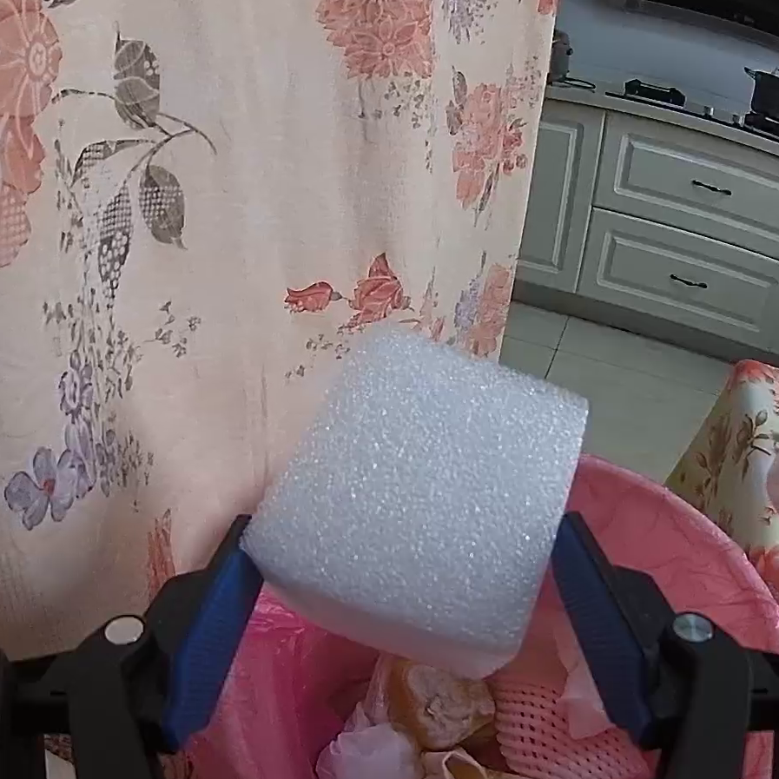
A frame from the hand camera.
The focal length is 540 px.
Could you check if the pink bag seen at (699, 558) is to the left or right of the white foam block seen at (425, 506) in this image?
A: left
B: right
B
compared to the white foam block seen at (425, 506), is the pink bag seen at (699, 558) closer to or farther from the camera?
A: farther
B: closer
A
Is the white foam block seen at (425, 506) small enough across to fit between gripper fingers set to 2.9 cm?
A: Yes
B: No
B
